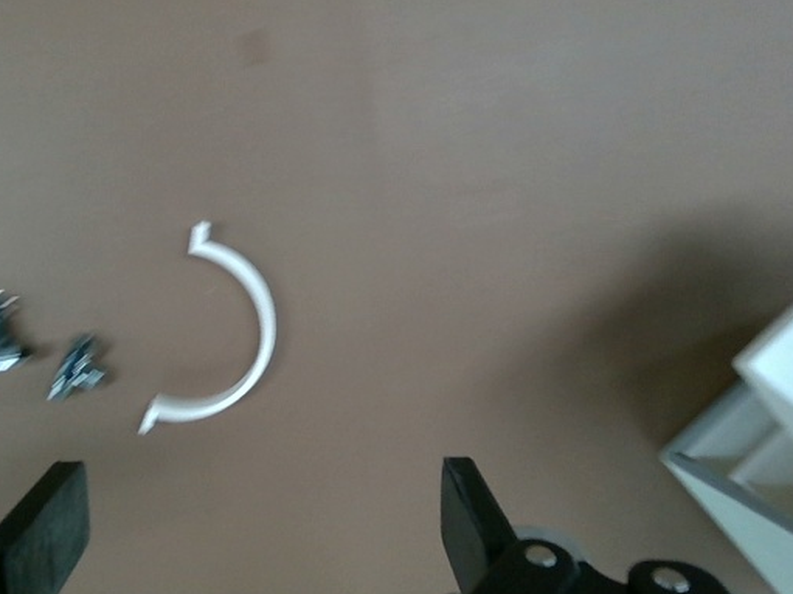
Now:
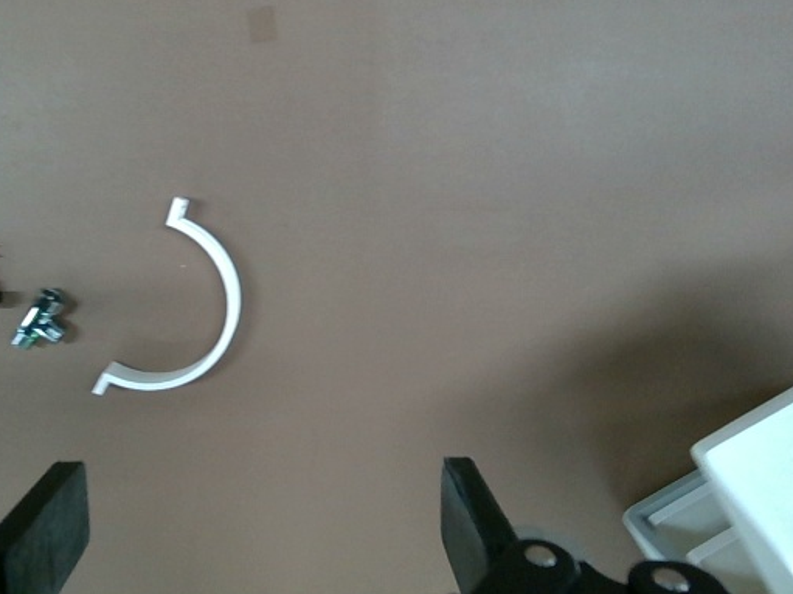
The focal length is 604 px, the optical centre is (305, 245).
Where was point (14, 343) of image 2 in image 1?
[52, 396]
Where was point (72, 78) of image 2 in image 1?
[76, 123]
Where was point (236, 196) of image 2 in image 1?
[253, 213]
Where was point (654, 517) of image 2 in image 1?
[690, 450]
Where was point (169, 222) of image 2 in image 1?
[192, 249]
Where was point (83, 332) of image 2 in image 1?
[120, 373]
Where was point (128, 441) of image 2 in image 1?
[181, 473]
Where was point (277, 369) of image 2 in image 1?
[317, 375]
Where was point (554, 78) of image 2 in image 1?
[530, 59]
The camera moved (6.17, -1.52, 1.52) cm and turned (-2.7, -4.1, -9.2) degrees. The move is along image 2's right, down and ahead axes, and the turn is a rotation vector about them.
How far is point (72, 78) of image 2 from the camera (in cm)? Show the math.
In image 1: (76, 123)
Lens distortion: small
Without the rotation = (76, 123) rotated by (2.7, 4.1, 9.2) degrees = (146, 65)
Parallax in x = 146 − 72 = 74 px
Pixels from centre = 146 − 305 = -159 px
Depth = (focal length × move right − pixels from centre × move ahead) / parallax = (604 × 6.17 − (-159) × 1.52) / 74 = (3726.68 − (-241.68)) / 74 = 3968.36 / 74 = 53.6 cm
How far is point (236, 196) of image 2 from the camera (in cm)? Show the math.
In image 1: (253, 213)
Lens distortion: small
Without the rotation = (253, 213) rotated by (2.7, 4.1, 9.2) degrees = (304, 180)
Parallax in x = 304 − 236 = 68 px
Pixels from centre = 304 − 305 = -1 px
Depth = (focal length × move right − pixels from centre × move ahead) / parallax = (604 × 6.17 − (-1) × 1.52) / 68 = (3726.68 − (-1.52)) / 68 = 3728.2 / 68 = 54.8 cm
